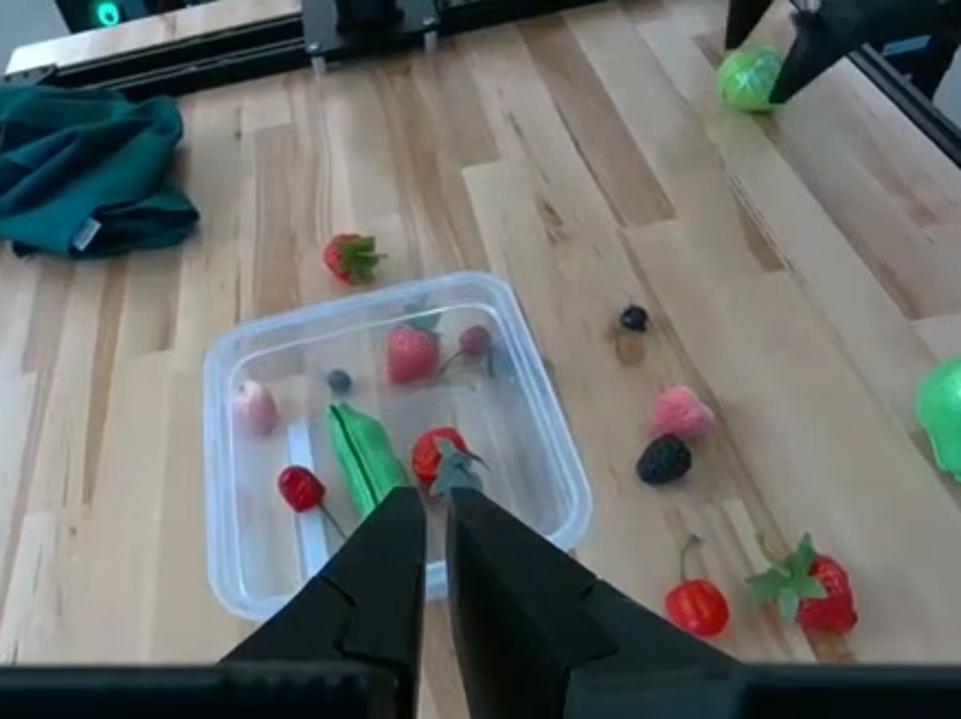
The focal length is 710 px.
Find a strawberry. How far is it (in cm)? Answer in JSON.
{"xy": [347, 253], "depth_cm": 49.4}
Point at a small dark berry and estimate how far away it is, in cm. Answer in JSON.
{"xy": [665, 461], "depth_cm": 36.7}
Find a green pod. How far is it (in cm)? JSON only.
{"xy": [371, 470], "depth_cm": 38.9}
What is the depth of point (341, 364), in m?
0.467
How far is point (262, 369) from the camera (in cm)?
46.9
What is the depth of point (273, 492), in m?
0.413
